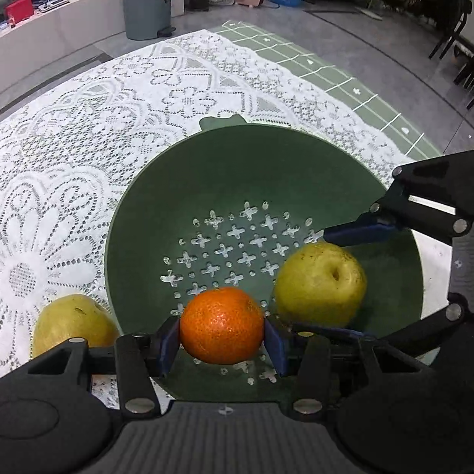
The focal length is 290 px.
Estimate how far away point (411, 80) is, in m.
1.275
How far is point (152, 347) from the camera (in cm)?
10.6
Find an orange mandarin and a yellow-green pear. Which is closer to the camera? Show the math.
Orange mandarin: pixel (222, 324), depth: about 13.0 cm
Yellow-green pear: pixel (320, 285), depth: about 16.4 cm
Comparison: 13.0 < 16.4
Answer: orange mandarin
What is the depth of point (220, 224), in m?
0.247
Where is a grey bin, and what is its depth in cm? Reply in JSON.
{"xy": [146, 16], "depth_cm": 101.1}
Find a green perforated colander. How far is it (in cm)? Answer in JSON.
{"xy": [261, 153], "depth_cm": 20.8}
